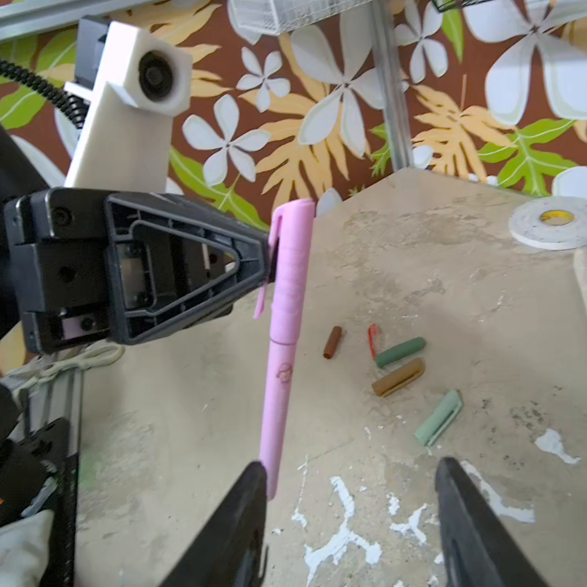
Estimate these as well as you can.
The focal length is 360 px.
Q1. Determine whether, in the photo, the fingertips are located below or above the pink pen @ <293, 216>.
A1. Below.

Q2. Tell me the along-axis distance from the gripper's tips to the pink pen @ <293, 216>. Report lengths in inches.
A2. About 3.0 in.

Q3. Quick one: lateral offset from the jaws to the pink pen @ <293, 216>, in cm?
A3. 2.2 cm to the left.

